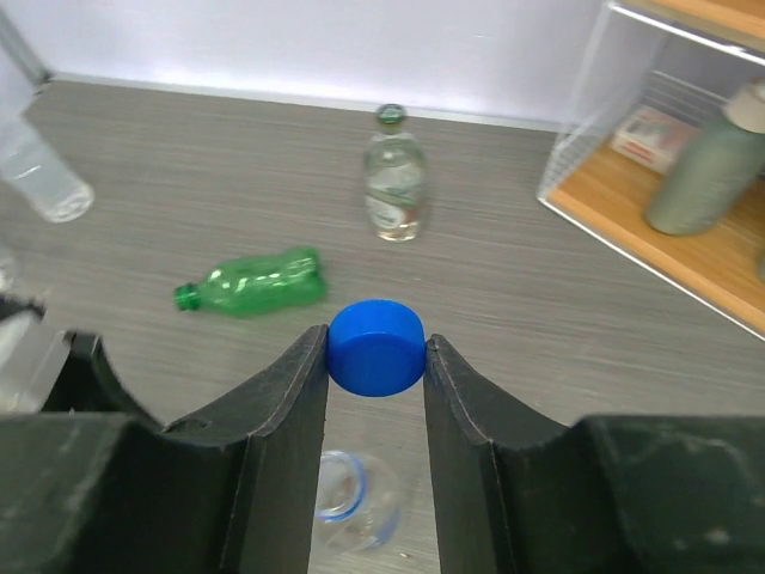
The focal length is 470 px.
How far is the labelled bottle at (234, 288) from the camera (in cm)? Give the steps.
Physical size ≈ 15.5 cm
Endpoints: (175, 300), (319, 272)
Apparent size = √((319 − 175)² + (300 − 272)²) = 147 px
Depth = focal length × physical size / apparent size = 470 × 15.5 / 147 = 49.6 cm
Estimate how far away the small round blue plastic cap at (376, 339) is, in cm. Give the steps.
Physical size ≈ 2.9 cm
Endpoints: (376, 300), (376, 396)
Apparent size = 396 − 300 = 96 px
Depth = focal length × physical size / apparent size = 470 × 2.9 / 96 = 14.2 cm
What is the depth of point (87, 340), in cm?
26.9
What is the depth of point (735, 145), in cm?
41.5
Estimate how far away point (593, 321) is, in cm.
48.8
